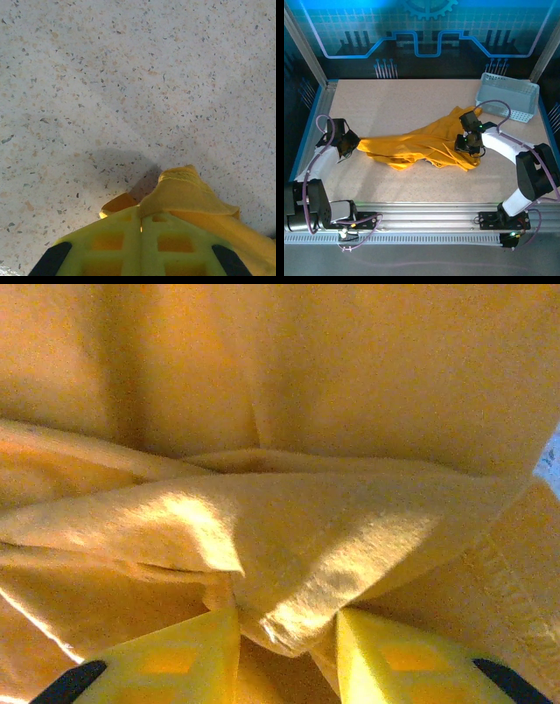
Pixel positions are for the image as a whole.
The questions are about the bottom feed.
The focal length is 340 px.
the t-shirt @ (x=298, y=573) depth from viewpoint: 97 mm
proximity winner pixel (x=159, y=637) vs pixel (x=452, y=367): pixel (x=159, y=637)
real distance the t-shirt @ (x=298, y=573) to pixel (x=159, y=637): 40 mm
